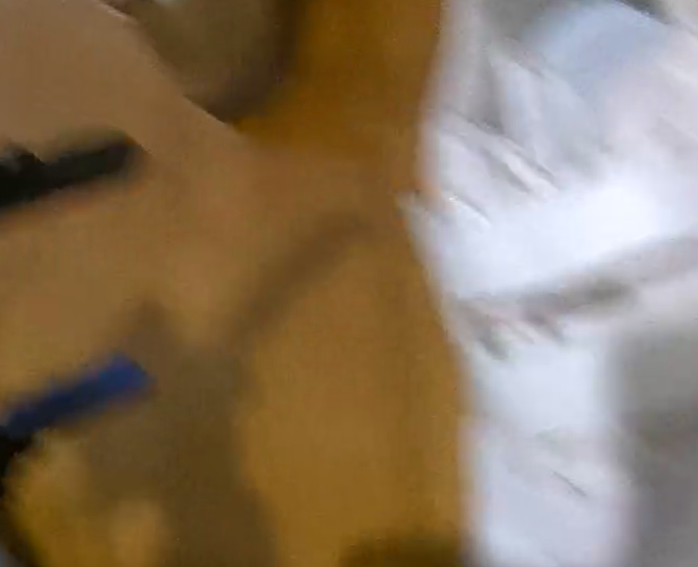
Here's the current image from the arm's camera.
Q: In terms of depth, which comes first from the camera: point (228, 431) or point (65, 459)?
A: point (228, 431)
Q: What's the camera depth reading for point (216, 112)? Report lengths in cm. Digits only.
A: 39.8
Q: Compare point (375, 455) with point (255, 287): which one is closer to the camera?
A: point (375, 455)
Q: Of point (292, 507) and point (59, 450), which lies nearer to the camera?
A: point (292, 507)
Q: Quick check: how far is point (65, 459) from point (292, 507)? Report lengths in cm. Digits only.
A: 18.5
